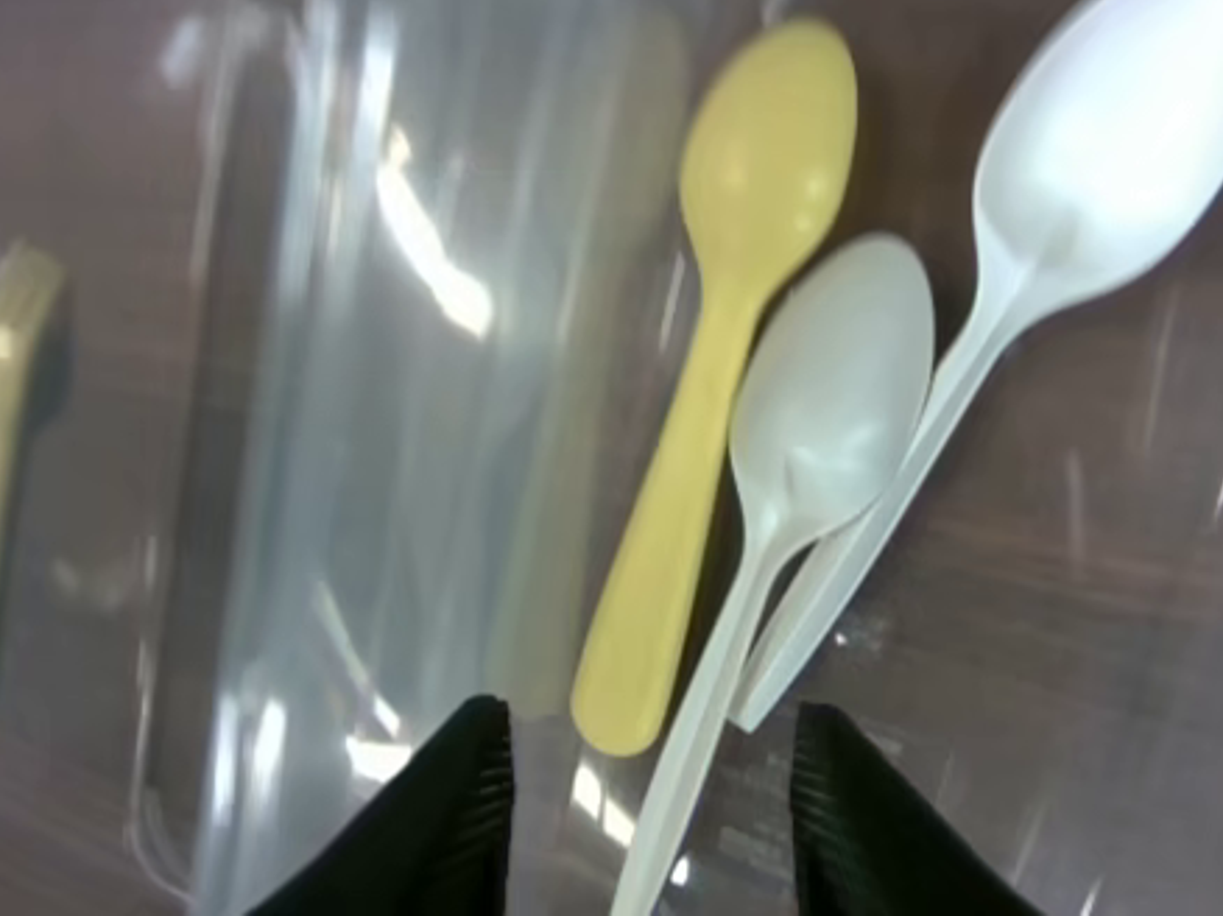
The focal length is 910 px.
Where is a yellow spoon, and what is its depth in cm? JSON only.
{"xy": [766, 152], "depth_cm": 18.0}
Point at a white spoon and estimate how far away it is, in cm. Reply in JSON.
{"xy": [1135, 104], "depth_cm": 15.5}
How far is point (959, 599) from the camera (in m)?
0.185
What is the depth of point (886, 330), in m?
0.183
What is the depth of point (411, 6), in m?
0.218
